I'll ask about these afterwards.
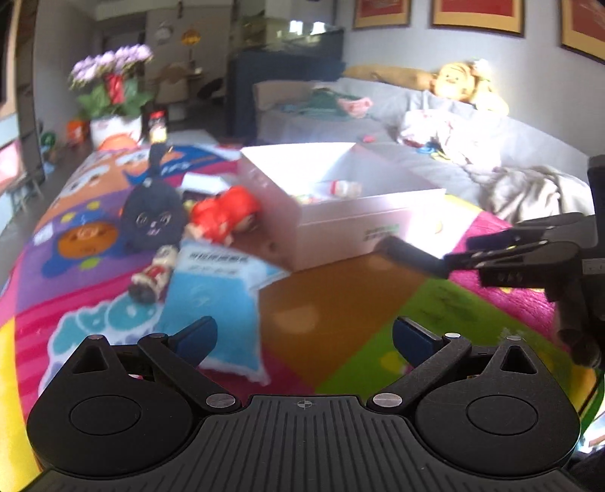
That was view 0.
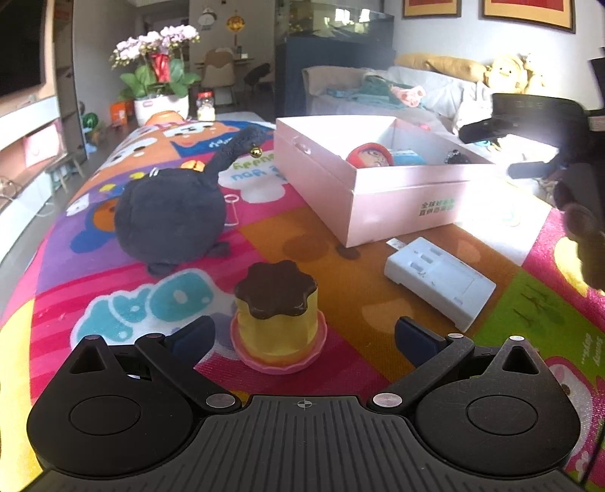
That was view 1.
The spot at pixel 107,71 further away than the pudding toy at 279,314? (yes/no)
yes
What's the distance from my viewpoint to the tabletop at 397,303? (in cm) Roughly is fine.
18
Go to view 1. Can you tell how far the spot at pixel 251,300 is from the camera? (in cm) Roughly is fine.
13
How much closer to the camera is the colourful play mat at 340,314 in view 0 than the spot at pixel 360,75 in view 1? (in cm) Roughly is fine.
152
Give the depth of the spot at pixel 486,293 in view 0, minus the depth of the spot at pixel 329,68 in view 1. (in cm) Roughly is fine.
-149
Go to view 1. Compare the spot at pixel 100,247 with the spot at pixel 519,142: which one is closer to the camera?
spot at pixel 100,247
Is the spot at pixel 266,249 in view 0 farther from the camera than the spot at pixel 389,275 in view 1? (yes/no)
yes
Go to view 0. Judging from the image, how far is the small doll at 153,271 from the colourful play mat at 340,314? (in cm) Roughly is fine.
16
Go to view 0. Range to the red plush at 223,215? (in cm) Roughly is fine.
26
